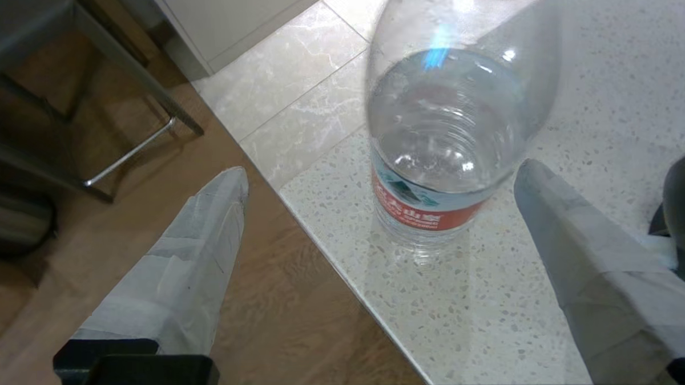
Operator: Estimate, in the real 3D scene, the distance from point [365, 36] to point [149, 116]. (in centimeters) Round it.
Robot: approx 88 centimeters
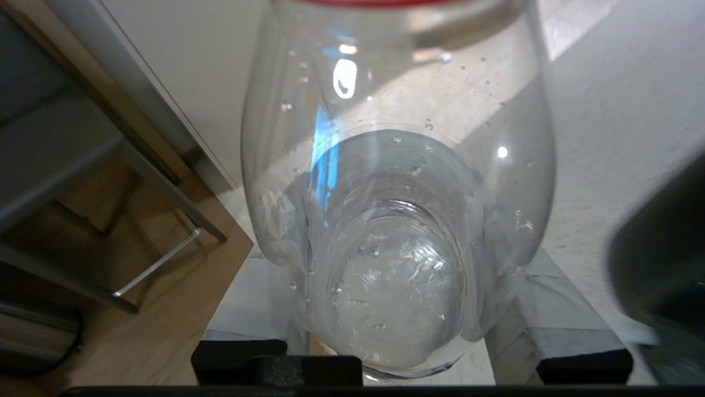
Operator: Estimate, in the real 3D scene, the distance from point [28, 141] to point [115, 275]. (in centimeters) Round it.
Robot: approx 63 centimeters
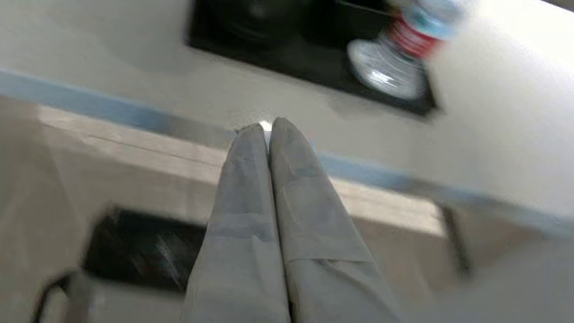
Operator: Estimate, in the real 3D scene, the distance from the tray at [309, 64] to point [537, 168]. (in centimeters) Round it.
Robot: approx 37 centimeters
